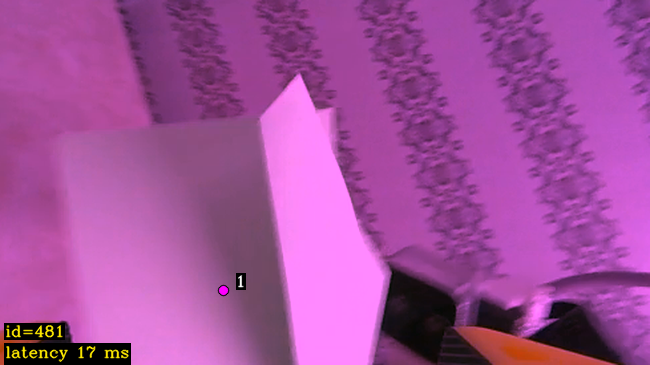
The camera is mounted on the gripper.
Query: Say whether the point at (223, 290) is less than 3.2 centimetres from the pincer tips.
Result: no
